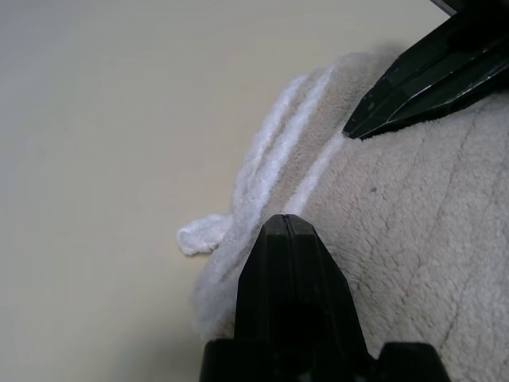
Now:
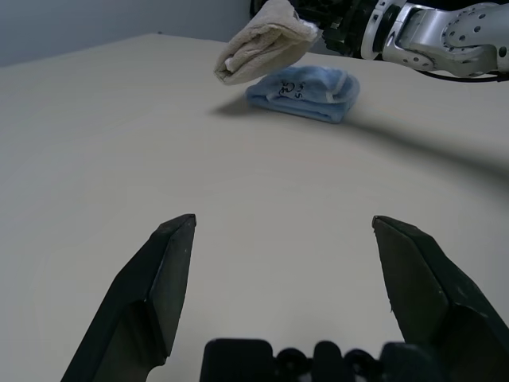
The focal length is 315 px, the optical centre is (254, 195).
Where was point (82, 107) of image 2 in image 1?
out of view
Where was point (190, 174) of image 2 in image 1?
[225, 50]
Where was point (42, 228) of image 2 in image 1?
[22, 163]
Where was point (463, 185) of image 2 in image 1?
out of view
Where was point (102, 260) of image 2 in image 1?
[113, 205]
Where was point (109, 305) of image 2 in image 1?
on the gripper
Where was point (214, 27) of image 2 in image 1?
out of view
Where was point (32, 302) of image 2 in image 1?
[18, 283]
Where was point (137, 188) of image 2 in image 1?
[149, 83]
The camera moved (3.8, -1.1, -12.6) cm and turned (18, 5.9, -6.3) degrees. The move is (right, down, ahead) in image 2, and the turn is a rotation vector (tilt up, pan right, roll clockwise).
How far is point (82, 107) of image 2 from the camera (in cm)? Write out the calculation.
Match in image 1: out of view, so can't triangulate
Estimated depth: about 59.3 cm
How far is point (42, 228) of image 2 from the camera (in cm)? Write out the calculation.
Match in image 1: (22, 163)
Lens distortion: small
Without the rotation = (22, 163) rotated by (-18, -5.9, 6.3) degrees = (-34, 235)
Disparity in x = -34 - 42 = -76 px
Pixels from centre = -34 - 254 = -288 px
Depth = (focal length * move right - pixels from centre * move ahead) / disparity = (315 * 3.8 - (-288) * (-12.6)) / (-76) = (1197 - 3628.8) / (-76) = -2431.8 / (-76) = 32.0 cm
